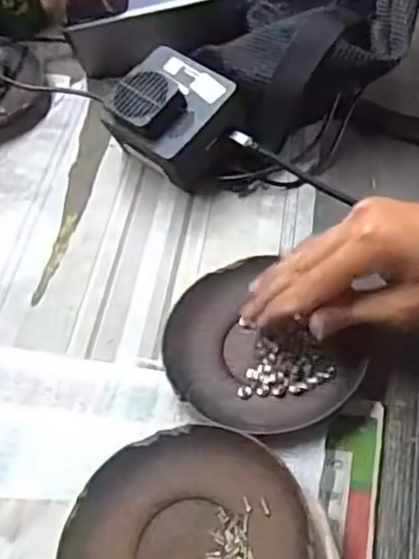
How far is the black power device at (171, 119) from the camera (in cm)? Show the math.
Opposite edges: (112, 87), (217, 167)
Physical size ≈ 9.4 cm
Apparent size = √((217 - 112)² + (167 - 87)²) = 132 px
Focal length ≈ 660 px
Distance from the camera = focal length × physical size / apparent size = 660 × 9.4 / 132 = 47.0 cm
